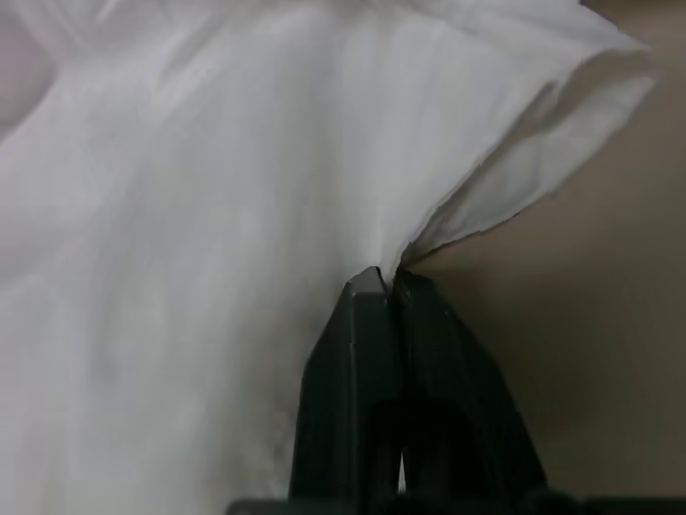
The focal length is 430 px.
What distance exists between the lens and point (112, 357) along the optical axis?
9.1cm

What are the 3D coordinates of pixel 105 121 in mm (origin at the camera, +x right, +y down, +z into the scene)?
(-66, -39, 119)

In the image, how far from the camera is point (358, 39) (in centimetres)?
10.5

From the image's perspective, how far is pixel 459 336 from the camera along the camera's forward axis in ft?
0.233

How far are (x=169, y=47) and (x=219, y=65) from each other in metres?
0.020

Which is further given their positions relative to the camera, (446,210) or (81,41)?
(81,41)

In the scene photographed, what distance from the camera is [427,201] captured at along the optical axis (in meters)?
0.093

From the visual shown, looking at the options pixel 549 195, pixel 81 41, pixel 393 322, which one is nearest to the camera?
pixel 393 322

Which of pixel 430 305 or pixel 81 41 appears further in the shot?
pixel 81 41

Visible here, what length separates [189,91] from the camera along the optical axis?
0.366 ft

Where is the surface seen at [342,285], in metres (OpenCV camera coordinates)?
(0.001, 0.006, 0.094)

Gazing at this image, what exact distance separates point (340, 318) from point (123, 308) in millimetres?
52

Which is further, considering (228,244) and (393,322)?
(228,244)

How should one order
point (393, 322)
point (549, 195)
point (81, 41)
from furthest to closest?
1. point (81, 41)
2. point (549, 195)
3. point (393, 322)

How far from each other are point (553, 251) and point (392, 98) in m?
0.052

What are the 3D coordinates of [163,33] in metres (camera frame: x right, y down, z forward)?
(-0.050, -0.064, 0.119)

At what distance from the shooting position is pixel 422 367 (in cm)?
6.4

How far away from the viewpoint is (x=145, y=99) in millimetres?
117

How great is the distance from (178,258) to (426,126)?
0.065 meters

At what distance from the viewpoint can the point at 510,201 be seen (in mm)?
94

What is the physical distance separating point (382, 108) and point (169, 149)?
54 mm

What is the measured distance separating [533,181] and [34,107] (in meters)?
0.146

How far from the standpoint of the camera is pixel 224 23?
112mm
